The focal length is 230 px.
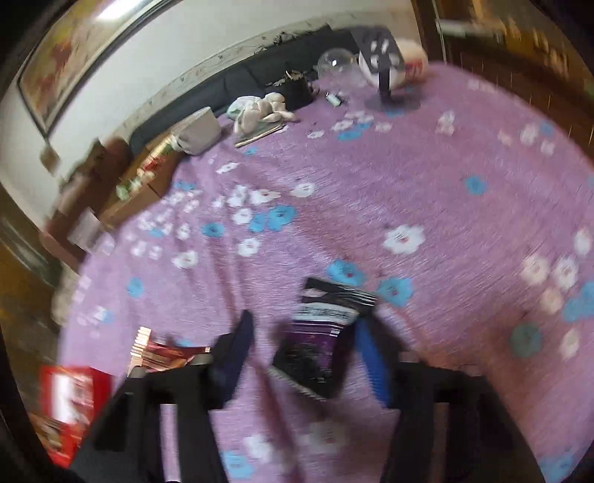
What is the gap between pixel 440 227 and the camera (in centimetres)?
13.3

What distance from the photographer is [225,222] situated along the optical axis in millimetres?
202

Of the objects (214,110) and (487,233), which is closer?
(487,233)

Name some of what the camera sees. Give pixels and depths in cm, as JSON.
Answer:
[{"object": "dark purple packet", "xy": [319, 346], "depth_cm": 10.6}, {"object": "small stand", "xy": [386, 74], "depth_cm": 22.5}]

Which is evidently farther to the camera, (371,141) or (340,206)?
(371,141)

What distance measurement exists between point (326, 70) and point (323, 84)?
0.183 ft

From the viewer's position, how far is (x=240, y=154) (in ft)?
0.908

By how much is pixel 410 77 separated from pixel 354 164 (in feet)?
0.817

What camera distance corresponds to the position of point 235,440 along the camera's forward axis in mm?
99

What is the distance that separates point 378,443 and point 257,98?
42.7 cm

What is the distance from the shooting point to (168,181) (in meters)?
0.321

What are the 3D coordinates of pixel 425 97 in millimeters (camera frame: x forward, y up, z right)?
(235, 229, 177)

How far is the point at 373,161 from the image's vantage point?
0.188 m

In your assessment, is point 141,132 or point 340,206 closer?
point 340,206

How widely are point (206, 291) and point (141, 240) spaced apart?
17.9 centimetres

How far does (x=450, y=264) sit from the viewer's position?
0.118 meters

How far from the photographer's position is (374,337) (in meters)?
0.090

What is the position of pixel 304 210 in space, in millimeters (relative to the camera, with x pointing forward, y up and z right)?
(176, 36, 2)
